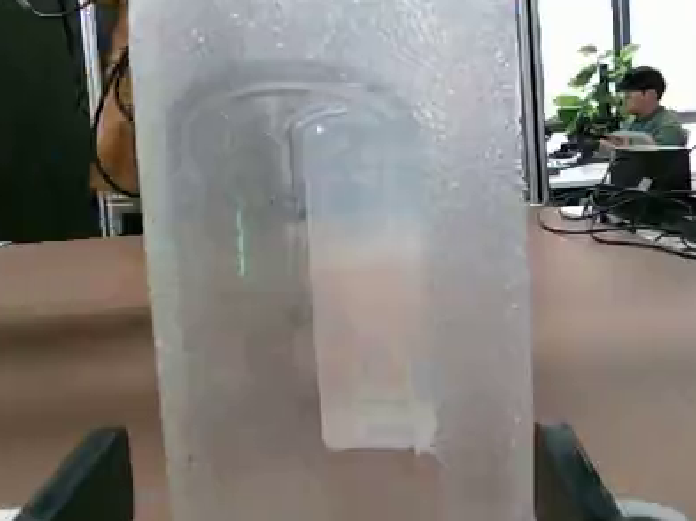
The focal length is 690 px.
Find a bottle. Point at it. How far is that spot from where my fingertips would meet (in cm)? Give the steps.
Where the fingertips would meet: pixel (338, 435), depth ≈ 15.6 cm
Bottle: pixel (340, 211), depth ≈ 13.2 cm
Ahead = object depth − fingertip depth = 13.2 − 15.6 = -2.4 cm
Right of the fingertips ≈ 0.2 cm
Down from the fingertips ≈ -5.1 cm
Distance = √(ahead² + right² + down²) = √((-2.4)² + 0.2² + (-5.1)²) = 5.6 cm
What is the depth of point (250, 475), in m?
0.14
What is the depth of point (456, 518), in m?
0.14
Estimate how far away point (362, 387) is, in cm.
13.6
